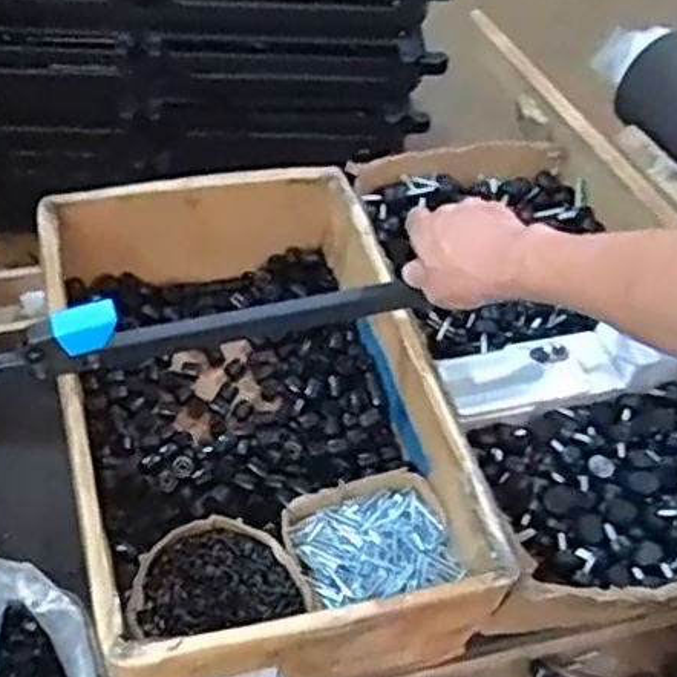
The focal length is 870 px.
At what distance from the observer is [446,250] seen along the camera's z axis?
0.722 metres

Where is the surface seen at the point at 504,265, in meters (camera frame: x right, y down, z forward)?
(0.123, -0.052, 0.677)

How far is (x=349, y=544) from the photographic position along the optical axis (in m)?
0.827

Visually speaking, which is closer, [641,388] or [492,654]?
[492,654]

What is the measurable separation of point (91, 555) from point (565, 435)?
51.7cm

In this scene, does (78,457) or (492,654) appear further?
(492,654)

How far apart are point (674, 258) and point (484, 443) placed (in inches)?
16.12

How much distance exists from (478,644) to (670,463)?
0.274 meters

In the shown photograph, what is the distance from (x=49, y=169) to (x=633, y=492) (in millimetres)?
1372

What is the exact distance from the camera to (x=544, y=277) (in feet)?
2.106

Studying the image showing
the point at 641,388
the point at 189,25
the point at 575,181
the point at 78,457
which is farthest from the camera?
the point at 189,25

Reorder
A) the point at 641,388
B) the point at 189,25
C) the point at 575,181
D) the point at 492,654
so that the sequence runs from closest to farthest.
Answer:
1. the point at 492,654
2. the point at 641,388
3. the point at 575,181
4. the point at 189,25

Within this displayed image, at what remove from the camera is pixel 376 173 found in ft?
3.587

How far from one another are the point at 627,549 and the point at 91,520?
0.508 metres

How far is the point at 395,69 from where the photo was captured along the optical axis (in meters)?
1.657

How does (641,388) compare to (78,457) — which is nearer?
(78,457)

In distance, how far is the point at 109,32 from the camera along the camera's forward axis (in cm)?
154.7

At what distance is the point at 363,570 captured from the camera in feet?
2.645

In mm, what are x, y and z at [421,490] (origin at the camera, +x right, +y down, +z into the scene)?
(80, 153, 864)

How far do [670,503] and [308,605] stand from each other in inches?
14.87

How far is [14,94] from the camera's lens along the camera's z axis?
5.433 feet

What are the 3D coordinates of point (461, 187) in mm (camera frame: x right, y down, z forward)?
(154, -190, 1160)

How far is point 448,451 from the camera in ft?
2.664
